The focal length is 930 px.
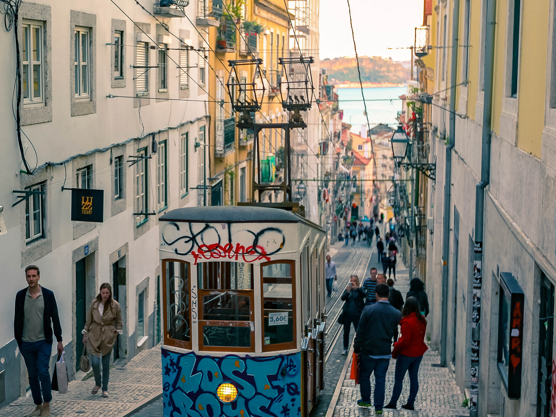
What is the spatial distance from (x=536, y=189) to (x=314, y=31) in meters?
55.5

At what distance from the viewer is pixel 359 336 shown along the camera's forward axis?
12560mm

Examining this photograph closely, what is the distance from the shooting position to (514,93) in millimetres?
11057

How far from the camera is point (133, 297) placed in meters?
19.8

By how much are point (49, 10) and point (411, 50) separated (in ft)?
64.3

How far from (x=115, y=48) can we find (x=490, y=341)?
32.5 ft

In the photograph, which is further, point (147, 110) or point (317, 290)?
point (147, 110)

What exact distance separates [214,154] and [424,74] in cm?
847

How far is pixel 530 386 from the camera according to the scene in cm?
911

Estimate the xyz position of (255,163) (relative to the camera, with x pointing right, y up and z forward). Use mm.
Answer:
(-822, 1644, 33930)

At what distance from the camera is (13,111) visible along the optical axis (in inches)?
500

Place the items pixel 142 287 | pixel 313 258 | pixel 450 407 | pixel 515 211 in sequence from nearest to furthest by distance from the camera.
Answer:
pixel 515 211 → pixel 313 258 → pixel 450 407 → pixel 142 287

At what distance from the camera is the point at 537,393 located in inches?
349

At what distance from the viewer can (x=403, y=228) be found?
4444cm

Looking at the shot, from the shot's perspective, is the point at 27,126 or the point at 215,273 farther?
the point at 27,126

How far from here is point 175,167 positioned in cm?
2419

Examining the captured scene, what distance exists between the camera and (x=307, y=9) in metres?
58.6

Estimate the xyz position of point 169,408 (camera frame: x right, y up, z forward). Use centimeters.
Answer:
(-125, -231, 1069)

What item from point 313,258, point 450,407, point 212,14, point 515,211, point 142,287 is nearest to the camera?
point 515,211

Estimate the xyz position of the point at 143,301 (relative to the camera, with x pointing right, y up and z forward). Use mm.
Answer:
(-3045, -2116, 20956)

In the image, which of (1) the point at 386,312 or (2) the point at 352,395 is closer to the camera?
(1) the point at 386,312

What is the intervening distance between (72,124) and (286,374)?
6.77 meters

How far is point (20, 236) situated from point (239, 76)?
21.4 m
